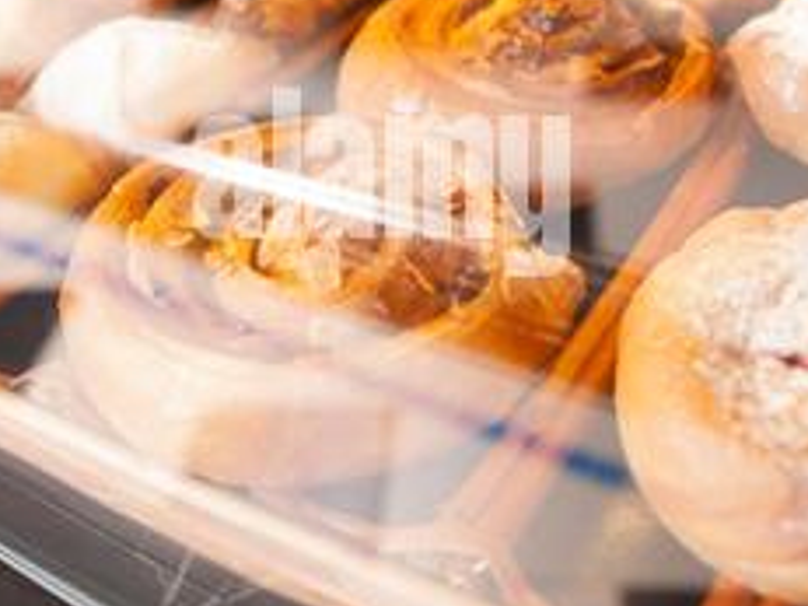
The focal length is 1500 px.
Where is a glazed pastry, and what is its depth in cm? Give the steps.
Location: (306, 306)
Edges: (61, 320), (578, 292)
Span in pixels = √((578 − 61)² + (320 − 292)²) = 518 px
Physical span ≈ 11.0 cm
Distance = focal length × physical span ÷ span in pixels = 1500 × 11.0 ÷ 518 = 31.9 cm
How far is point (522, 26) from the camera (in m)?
0.388
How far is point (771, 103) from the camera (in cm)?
38.3
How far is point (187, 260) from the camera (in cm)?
33.1
